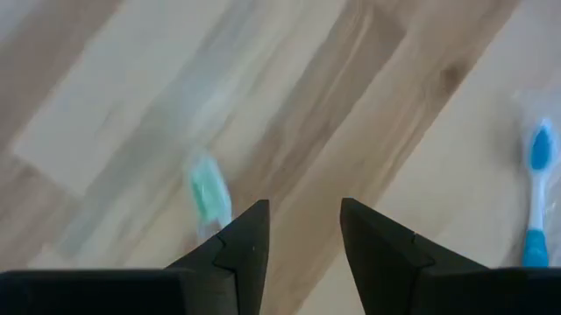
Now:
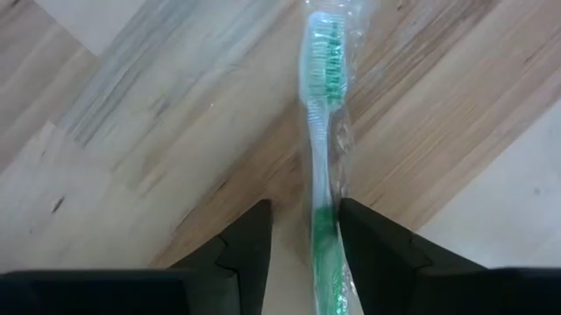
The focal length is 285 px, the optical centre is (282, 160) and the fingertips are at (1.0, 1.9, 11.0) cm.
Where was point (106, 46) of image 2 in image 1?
[83, 192]
